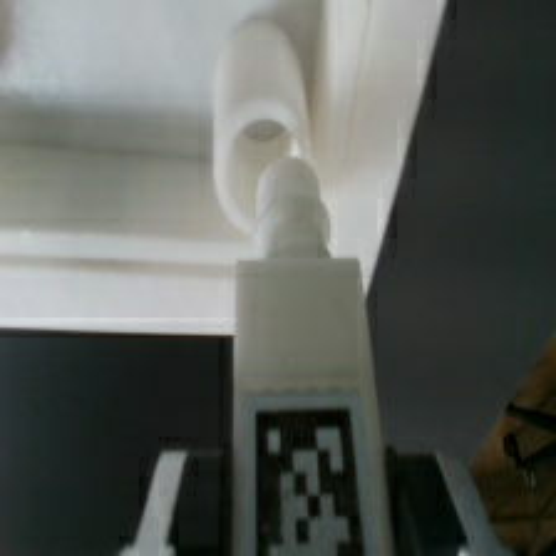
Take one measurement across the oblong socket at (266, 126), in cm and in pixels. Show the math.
Physical size ≈ 2.9 cm
Opposite edges: (215, 125), (310, 128)
Size in the image = √((310 − 215)² + (128 − 125)²) = 95 px
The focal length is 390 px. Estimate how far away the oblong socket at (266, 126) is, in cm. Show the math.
Depth = focal length × physical size ÷ size in the image = 390 × 2.9 ÷ 95 = 11.9 cm
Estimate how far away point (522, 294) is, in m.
0.216
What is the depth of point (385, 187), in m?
0.134
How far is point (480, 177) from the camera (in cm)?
17.5
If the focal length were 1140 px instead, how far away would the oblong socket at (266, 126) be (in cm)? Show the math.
Depth = focal length × physical size ÷ size in the image = 1140 × 2.9 ÷ 95 = 34.8 cm
